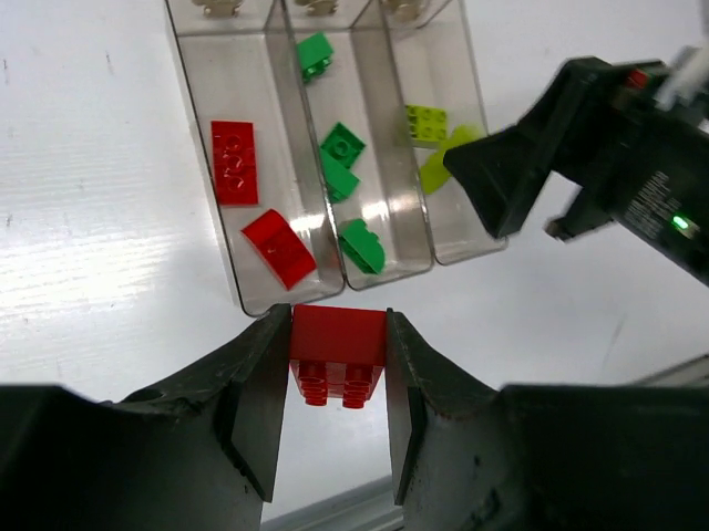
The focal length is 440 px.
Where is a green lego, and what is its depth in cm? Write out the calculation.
Position in the image: (360, 243)
Edge pixels: (343, 224), (382, 270)
Span in the image = sqrt((382 - 343)^2 + (270 - 224)^2) = 60 px
Actual span ≈ 5.1 cm
Distance = focal length * actual span / span in the image = 440 * 5.1 / 60 = 37.4 cm
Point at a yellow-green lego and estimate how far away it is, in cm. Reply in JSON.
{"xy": [434, 174], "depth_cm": 39.9}
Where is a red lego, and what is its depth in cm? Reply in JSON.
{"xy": [338, 343], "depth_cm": 13.9}
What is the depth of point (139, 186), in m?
0.325
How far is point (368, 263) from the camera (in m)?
0.362
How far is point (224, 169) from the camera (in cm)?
32.7
